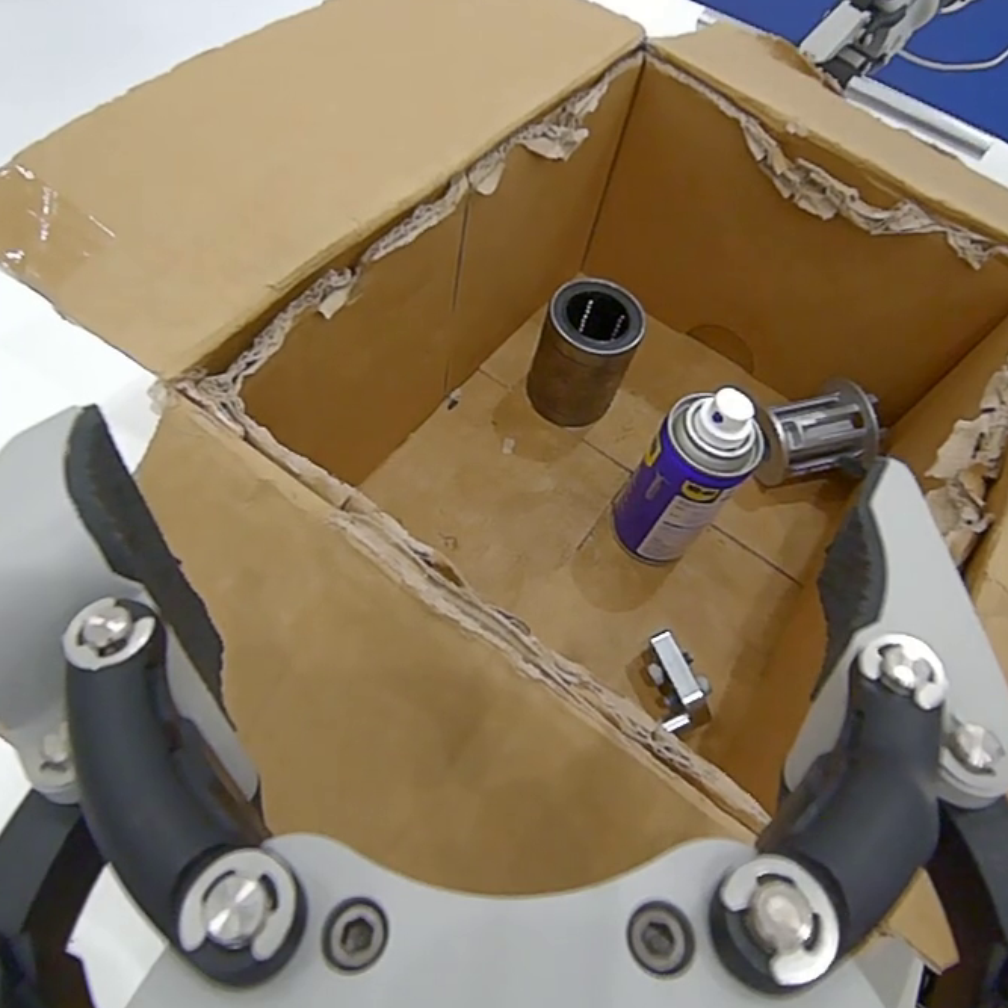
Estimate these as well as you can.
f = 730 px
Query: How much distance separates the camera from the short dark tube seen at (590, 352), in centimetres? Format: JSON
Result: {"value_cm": 35.9}
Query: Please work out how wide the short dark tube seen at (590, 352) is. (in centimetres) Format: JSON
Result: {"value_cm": 4.7}
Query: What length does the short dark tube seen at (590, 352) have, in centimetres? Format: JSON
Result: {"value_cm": 8.4}
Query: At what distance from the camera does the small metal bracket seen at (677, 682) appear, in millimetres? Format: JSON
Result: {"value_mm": 323}
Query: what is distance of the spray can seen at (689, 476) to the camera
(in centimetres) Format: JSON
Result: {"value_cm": 31.1}
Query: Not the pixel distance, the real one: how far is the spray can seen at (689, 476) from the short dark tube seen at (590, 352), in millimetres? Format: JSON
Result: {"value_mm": 84}
